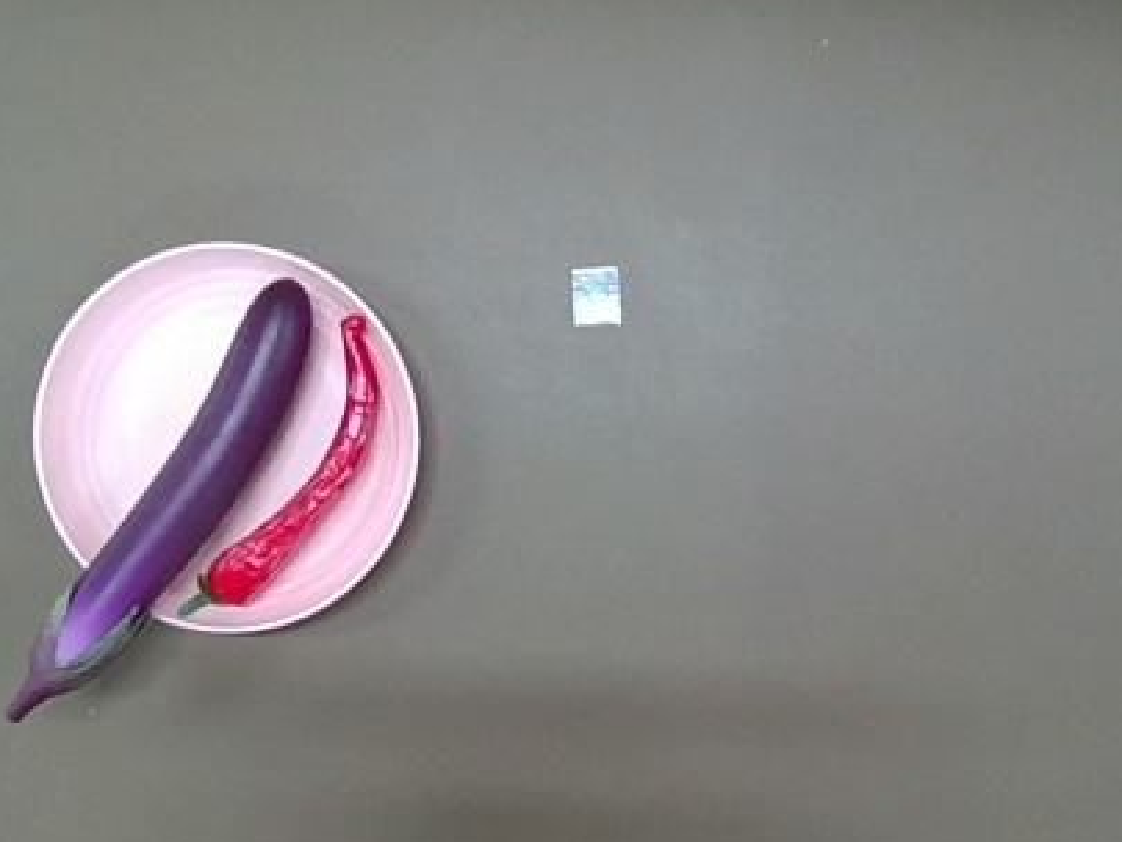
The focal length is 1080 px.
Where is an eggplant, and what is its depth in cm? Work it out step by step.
Position in the image: (101, 613)
Edge pixels: (51, 696), (310, 299)
Size in the image = sqrt((310 - 51)**2 + (696 - 299)**2) = 474 px
Physical size ~ 23.3 cm
Distance from the camera = focal length * physical size / size in the image = 1080 * 23.3 / 474 = 53.1 cm
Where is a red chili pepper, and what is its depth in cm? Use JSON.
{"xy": [242, 571], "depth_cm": 54.2}
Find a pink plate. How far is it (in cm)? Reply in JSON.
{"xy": [137, 358], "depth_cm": 56.0}
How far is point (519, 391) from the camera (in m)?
0.563
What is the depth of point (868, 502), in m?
0.560
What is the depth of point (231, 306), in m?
0.559
